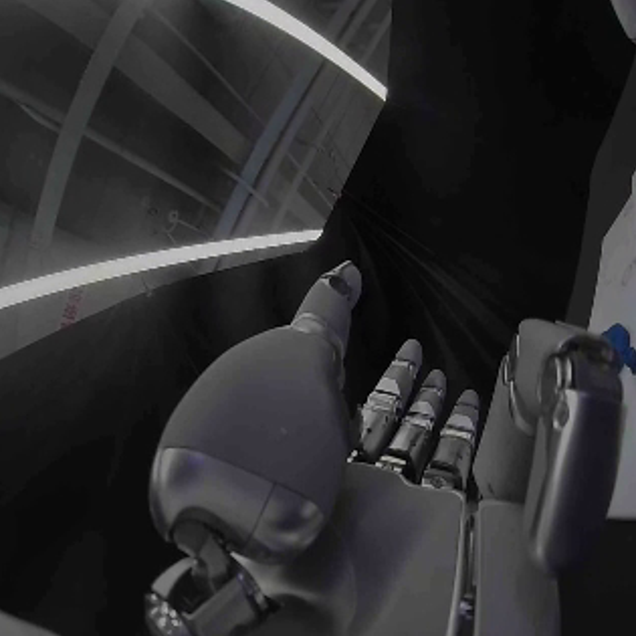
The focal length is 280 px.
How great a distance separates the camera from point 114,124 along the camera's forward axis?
1.44m

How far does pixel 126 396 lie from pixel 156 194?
6.311ft

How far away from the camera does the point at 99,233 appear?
1.78m

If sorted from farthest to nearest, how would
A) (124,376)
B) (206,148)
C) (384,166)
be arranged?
1. (206,148)
2. (384,166)
3. (124,376)

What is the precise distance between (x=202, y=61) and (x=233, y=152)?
75.6 cm

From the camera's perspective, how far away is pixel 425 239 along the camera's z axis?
1297 millimetres

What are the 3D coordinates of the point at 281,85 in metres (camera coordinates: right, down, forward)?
(-0.372, -1.861, 2.338)

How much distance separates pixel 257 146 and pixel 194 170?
68.0cm

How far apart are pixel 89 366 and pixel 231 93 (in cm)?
221.5

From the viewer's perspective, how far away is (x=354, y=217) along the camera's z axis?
159.7 cm

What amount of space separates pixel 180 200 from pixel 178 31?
1.16 meters

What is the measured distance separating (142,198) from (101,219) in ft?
1.20

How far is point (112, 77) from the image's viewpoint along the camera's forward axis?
49.27 inches

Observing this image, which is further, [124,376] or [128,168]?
[128,168]

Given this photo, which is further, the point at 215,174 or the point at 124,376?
the point at 215,174

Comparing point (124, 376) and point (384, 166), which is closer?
point (124, 376)

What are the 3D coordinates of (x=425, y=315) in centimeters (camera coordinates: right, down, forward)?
(46.8, -0.4, 114.2)

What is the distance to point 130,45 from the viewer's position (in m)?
1.22

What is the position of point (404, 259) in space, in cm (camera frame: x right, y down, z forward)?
(44.5, -23.9, 134.4)

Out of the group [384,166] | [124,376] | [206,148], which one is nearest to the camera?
[124,376]

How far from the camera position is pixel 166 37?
4.565 ft

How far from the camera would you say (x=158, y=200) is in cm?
204.7

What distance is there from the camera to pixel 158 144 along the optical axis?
180.1cm
